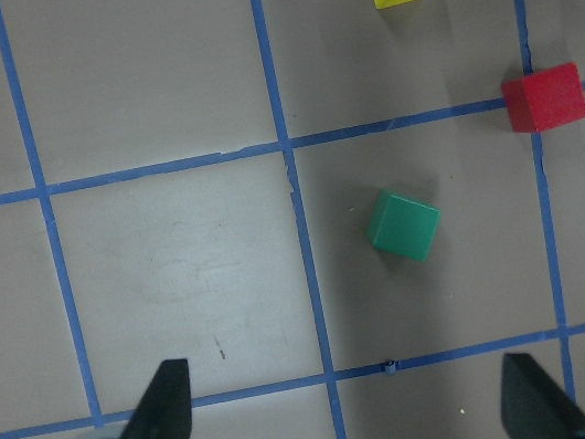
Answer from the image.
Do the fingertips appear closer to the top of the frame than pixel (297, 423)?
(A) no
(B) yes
(B) yes
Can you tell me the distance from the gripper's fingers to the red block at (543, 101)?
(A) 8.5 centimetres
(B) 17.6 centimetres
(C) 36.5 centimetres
(C) 36.5 centimetres
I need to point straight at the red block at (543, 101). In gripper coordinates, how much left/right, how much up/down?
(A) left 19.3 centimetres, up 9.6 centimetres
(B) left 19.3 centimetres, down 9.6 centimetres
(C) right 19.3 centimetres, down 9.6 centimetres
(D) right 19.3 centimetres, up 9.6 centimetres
(D) right 19.3 centimetres, up 9.6 centimetres
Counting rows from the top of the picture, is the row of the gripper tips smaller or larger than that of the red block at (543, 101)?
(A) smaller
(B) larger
(B) larger
